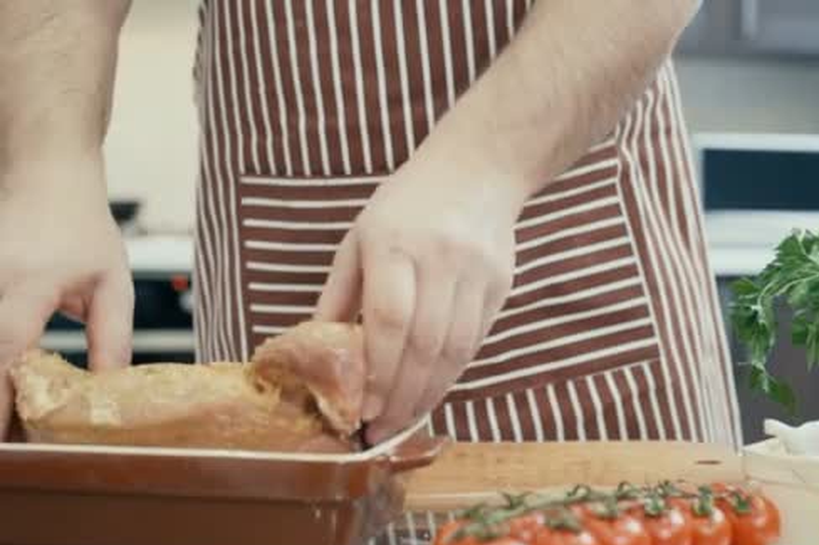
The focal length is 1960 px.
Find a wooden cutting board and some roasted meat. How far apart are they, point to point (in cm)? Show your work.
Wooden cutting board: pixel (559, 468), depth ≈ 146.5 cm
Roasted meat: pixel (205, 396), depth ≈ 116.5 cm
Offset across the image ≈ 22.9 cm
Depth offset = 146.5 − 116.5 = 30.0 cm
Straight-line distance = √(offset across the image² + depth offset²) = √(22.9² + 30.0²) = 37.7 cm
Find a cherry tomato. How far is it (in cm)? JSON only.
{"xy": [751, 522], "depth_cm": 119.1}
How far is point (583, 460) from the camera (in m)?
1.486
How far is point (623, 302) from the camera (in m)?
1.564
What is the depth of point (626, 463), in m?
1.478
